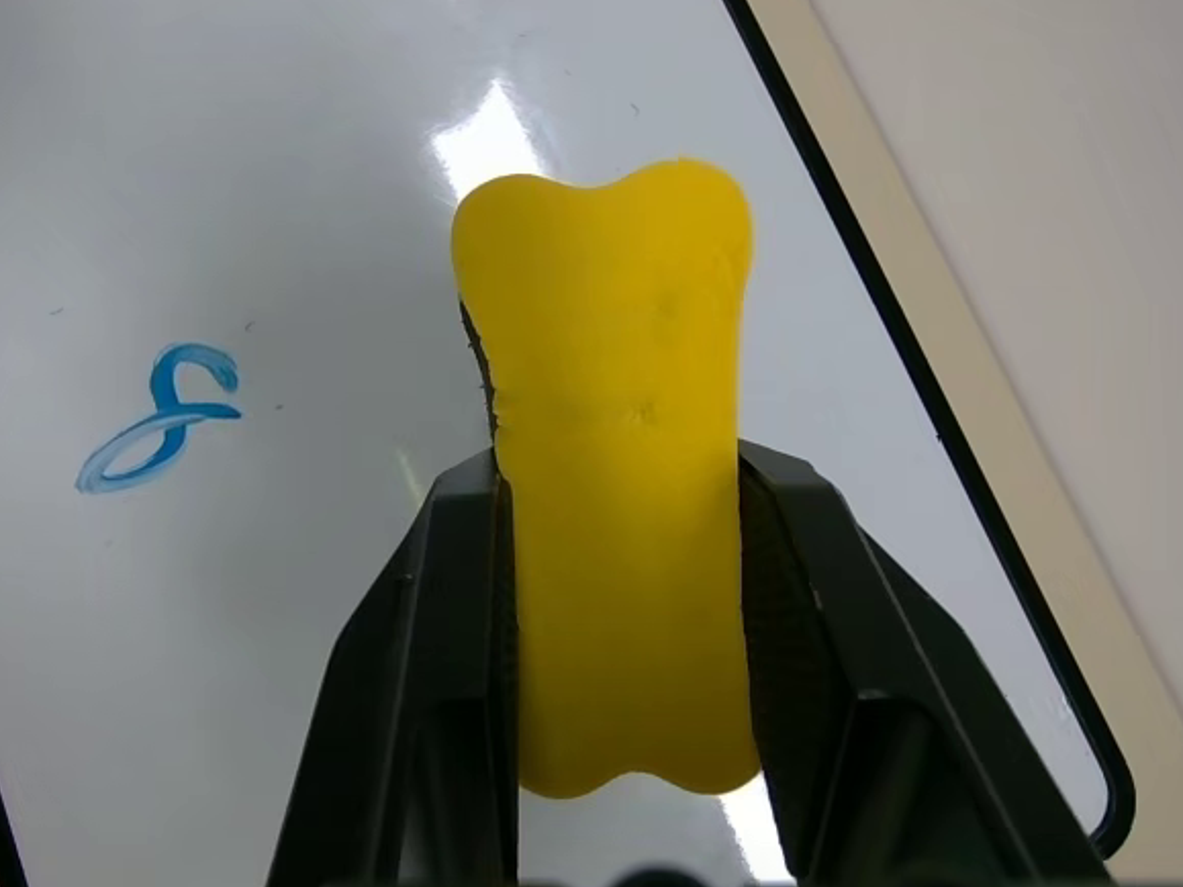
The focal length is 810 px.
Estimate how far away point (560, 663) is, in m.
0.084
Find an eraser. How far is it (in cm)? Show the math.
Pixel: (611, 462)
Edges: (599, 187), (622, 773)
Size in pixels = √((622 − 599)² + (773 − 187)²) = 586 px
Actual size ≈ 6.5 cm
Depth = focal length × actual size / size in pixels = 810 × 6.5 / 586 = 9.0 cm
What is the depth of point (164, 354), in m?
0.144
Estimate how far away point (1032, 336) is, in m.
0.151
